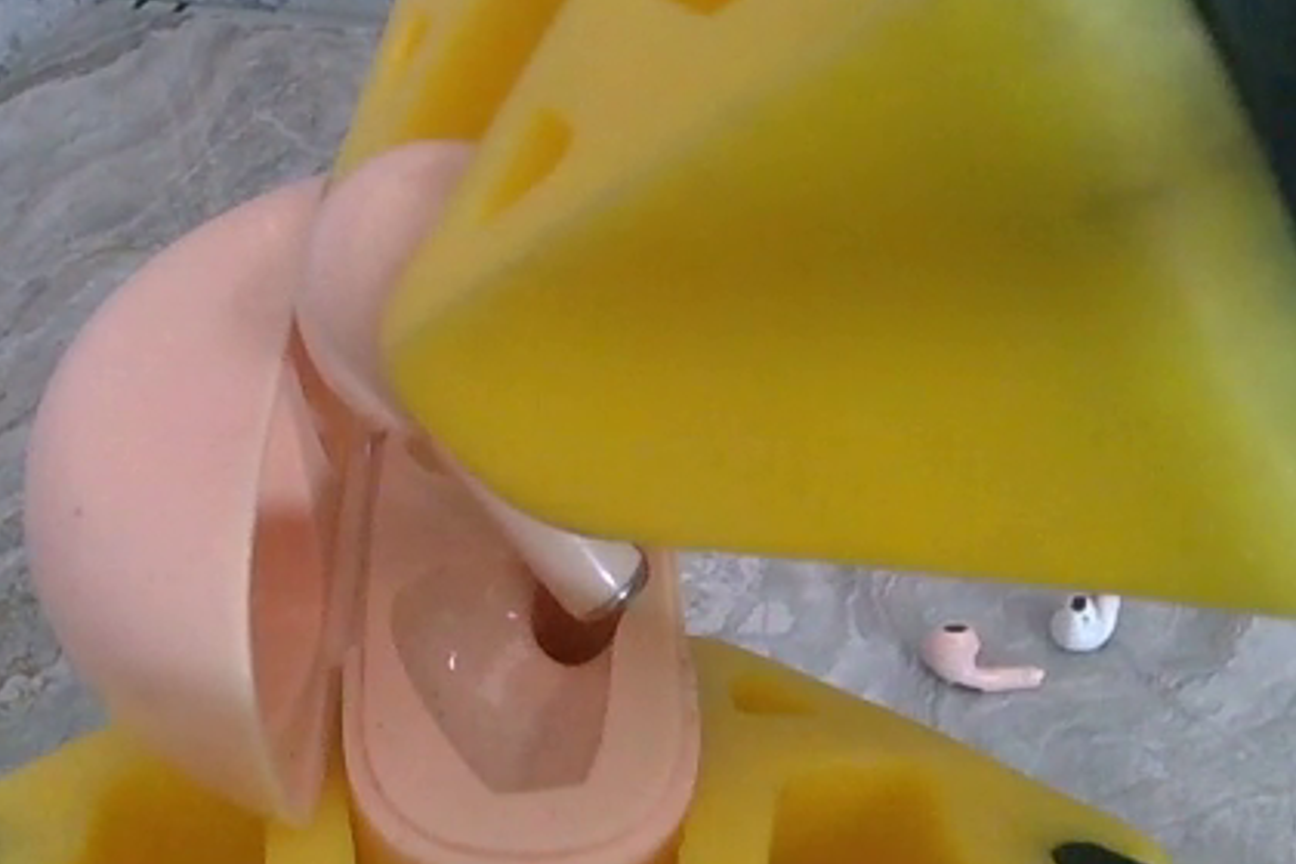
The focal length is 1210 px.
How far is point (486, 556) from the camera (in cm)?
7.1
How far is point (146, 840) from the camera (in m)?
0.066
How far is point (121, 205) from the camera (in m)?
0.551
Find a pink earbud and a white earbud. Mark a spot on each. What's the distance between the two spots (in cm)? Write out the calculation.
Pink earbud: at (951, 649), depth: about 34.0 cm
White earbud: at (1081, 624), depth: about 34.3 cm
Difference in the image plane: about 3.9 cm
Depth difference = 34.3 - 34.0 = 0.3 cm
Straight-line distance = sqrt(difference in the image plane^2 + depth difference^2) = sqrt(3.9^2 + 0.3^2) = 3.9 cm
